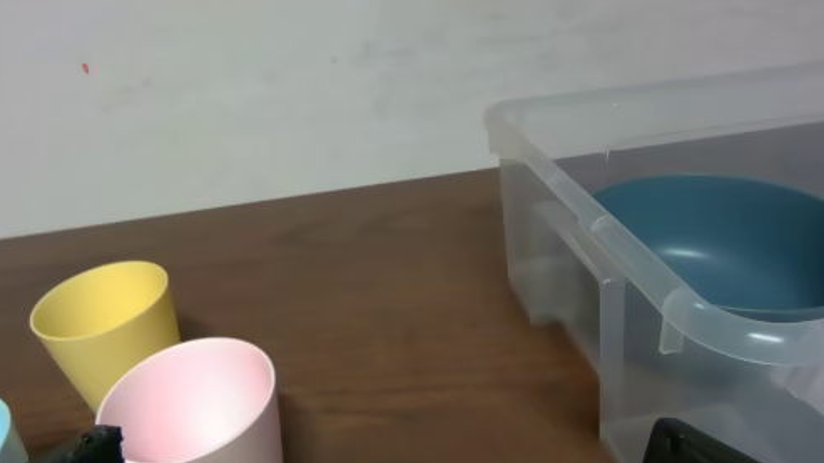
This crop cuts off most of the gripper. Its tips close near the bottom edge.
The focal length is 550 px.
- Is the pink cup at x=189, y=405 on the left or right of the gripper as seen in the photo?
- Left, I think.
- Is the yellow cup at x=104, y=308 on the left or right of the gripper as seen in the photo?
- Left, I think.
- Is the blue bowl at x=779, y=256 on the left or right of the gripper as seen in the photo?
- Right, I think.
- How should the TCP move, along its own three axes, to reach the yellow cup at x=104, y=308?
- It's 17.0 cm left, 10.7 cm down and 22.3 cm forward in the gripper's frame.
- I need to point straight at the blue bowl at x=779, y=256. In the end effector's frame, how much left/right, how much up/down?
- To center the blue bowl at x=779, y=256 on the tool axis, the gripper moves 26.3 cm right and 7.9 cm down.
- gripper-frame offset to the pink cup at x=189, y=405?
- The TCP reaches the pink cup at x=189, y=405 after a tool-frame translation of 9.3 cm left, 11.7 cm down and 14.4 cm forward.
